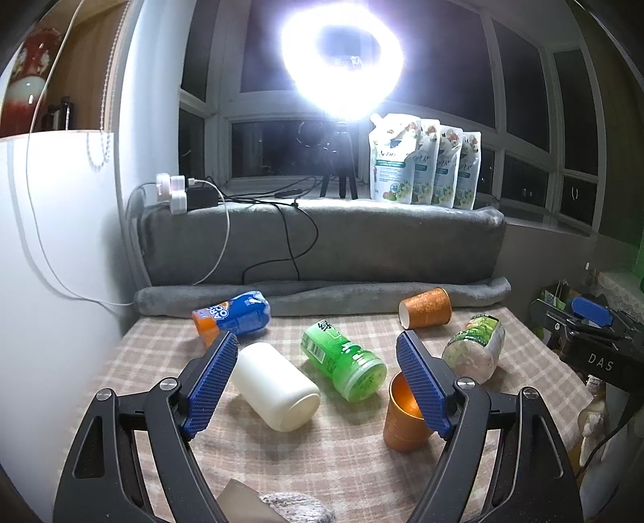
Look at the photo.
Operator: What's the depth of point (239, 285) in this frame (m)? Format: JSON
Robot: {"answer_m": 0.467}
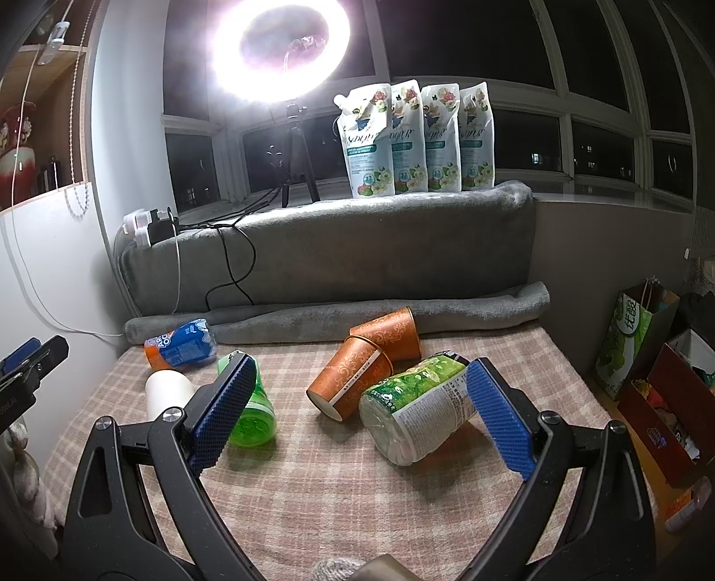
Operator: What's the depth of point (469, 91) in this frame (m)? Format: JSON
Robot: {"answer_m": 0.433}
